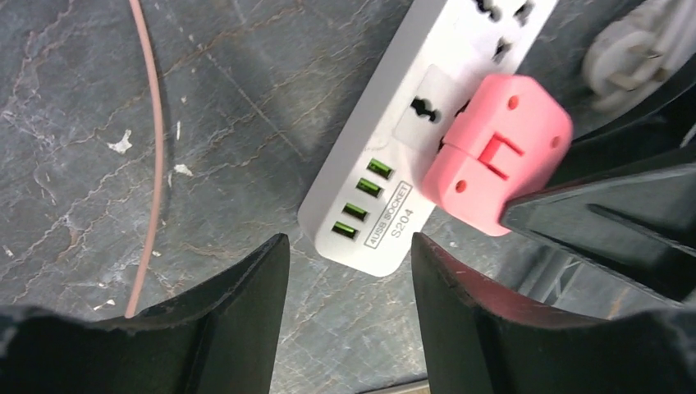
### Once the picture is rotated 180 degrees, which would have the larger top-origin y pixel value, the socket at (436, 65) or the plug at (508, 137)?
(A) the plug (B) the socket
B

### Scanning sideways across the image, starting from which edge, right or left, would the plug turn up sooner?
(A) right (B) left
A

